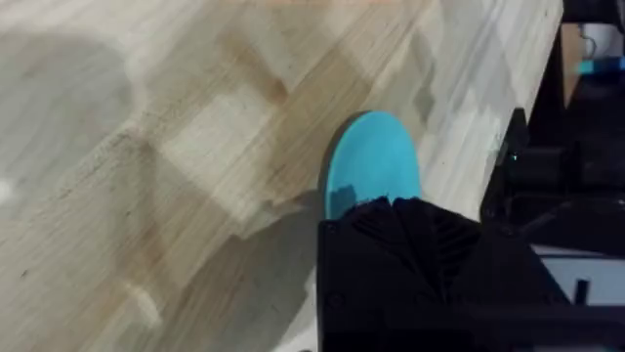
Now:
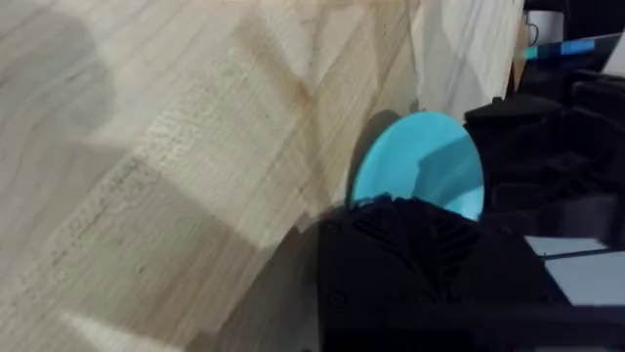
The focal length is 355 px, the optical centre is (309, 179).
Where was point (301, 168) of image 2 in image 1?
[277, 153]
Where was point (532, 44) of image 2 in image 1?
[588, 58]
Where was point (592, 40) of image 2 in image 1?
out of view
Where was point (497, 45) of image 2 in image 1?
[521, 57]
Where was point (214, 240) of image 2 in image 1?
[191, 201]
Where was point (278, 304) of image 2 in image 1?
[249, 265]
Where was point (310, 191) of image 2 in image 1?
[286, 174]
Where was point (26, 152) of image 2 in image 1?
[48, 116]
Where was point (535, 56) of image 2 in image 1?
[591, 70]
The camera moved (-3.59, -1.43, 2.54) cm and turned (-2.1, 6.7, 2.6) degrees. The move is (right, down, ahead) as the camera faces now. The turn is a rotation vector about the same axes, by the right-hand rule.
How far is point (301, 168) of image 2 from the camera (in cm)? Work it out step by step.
Same point in image 1: (277, 153)
Lens distortion: small
Without the rotation = (277, 153) rotated by (2.1, -6.7, -2.6) degrees = (233, 142)
Disparity in x = 233 - 301 = -68 px
Pixels from centre = 233 - 309 = -76 px
Depth = (focal length * move right - pixels from centre * move ahead) / disparity = (355 * (-3.59) - (-76) * 2.54) / (-68) = (-1274.45 - (-193.04)) / (-68) = -1081.41 / (-68) = 15.9 cm
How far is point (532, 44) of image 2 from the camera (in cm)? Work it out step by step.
Same point in image 1: (588, 58)
Lens distortion: small
Without the rotation = (588, 58) rotated by (2.1, -6.7, -2.6) degrees = (524, 43)
Disparity in x = 524 - 532 = -8 px, too small to triangulate
Estimated depth ~ 209.7 cm
